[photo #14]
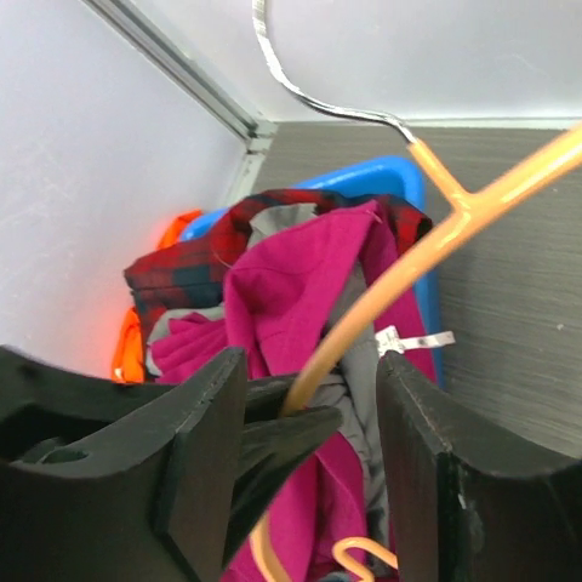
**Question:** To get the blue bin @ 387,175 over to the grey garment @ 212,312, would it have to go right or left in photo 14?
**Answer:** left

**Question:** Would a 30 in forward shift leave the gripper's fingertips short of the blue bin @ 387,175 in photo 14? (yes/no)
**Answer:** no

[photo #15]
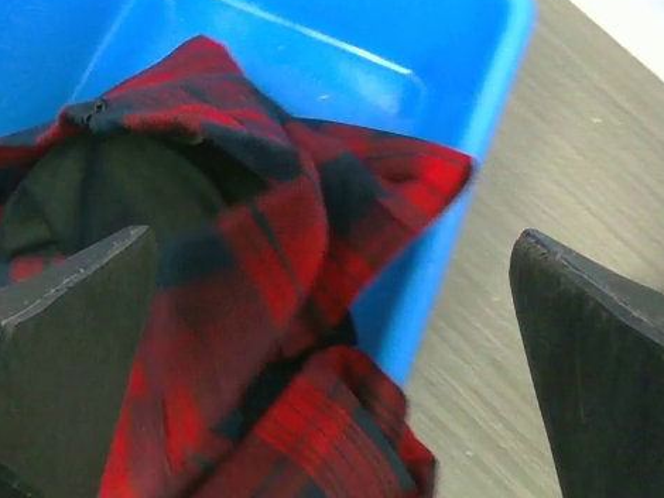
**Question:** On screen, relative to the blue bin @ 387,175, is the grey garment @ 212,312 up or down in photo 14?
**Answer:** down

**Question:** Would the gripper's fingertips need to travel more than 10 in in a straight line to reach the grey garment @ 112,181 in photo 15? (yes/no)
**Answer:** no

